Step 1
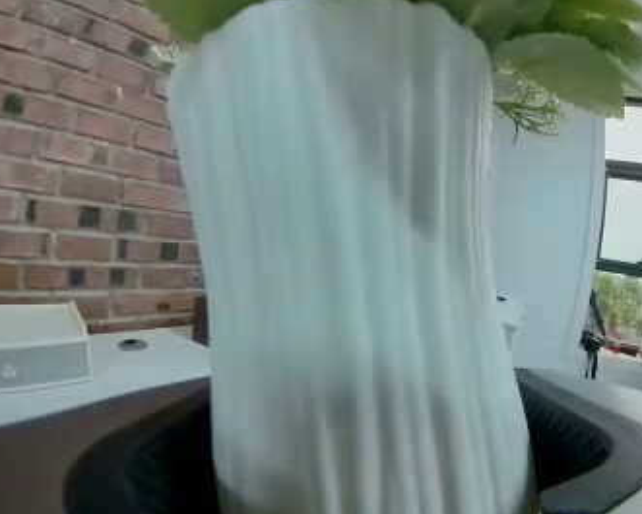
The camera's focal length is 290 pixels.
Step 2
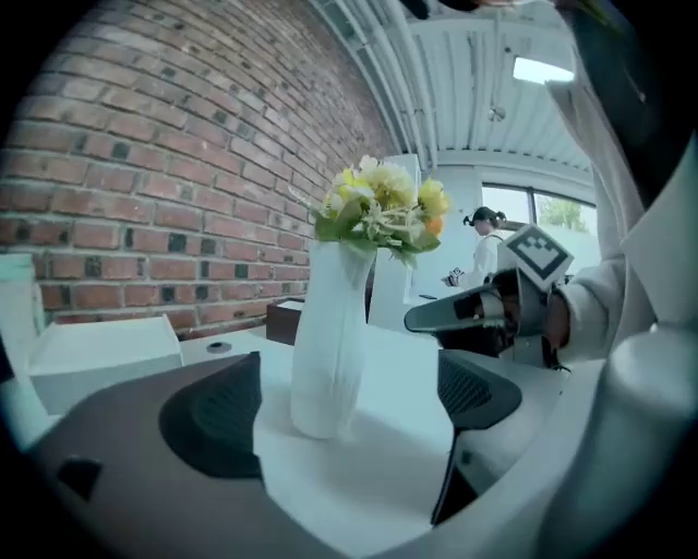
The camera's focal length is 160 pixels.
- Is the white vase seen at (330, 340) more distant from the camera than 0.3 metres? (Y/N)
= N
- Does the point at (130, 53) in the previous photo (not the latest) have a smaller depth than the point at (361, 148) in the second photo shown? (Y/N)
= Y
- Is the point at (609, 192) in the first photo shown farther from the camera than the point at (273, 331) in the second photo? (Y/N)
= Y
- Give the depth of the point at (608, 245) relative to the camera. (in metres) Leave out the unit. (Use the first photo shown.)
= 1.68
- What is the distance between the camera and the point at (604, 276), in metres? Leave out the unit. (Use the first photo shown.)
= 1.70
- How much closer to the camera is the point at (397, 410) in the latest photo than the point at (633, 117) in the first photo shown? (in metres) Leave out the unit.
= 1.24
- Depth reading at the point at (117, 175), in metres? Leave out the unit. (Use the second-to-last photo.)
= 0.55
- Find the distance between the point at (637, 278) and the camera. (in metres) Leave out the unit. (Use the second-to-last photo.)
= 1.52
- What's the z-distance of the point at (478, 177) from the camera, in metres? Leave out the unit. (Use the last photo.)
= 1.88
